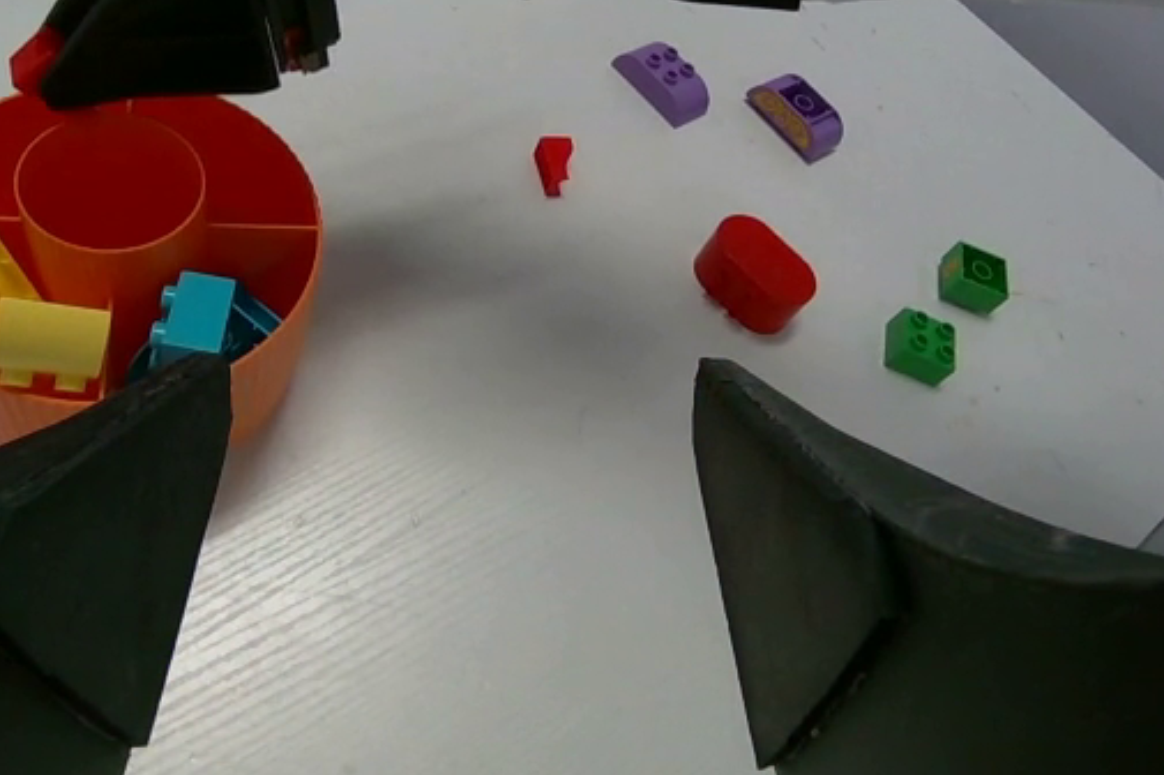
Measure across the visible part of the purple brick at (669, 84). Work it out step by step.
Physical size ≈ 5.8 cm
Opposite edges: (636, 51), (700, 115)
Size in the image = √((700 - 636)² + (115 - 51)²) = 91 px
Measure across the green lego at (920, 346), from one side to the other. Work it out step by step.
Physical size ≈ 3.4 cm
Opposite edges: (910, 374), (931, 318)
Size in the image = √((931 - 910)² + (374 - 318)²) = 60 px
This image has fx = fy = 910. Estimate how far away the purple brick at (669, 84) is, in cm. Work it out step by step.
Distance = focal length · physical size / size in the image = 910 · 5.8 / 91 = 58.0 cm
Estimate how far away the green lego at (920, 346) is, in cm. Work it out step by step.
Distance = focal length · physical size / size in the image = 910 · 3.4 / 60 = 51.6 cm
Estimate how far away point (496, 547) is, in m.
0.394
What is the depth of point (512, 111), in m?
0.552
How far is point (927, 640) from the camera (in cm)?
6.7
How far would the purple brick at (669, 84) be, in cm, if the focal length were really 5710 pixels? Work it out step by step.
Distance = focal length · physical size / size in the image = 5710 · 5.8 / 91 = 363.9 cm
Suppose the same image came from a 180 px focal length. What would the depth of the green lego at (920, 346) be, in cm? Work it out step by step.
Distance = focal length · physical size / size in the image = 180 · 3.4 / 60 = 10.2 cm
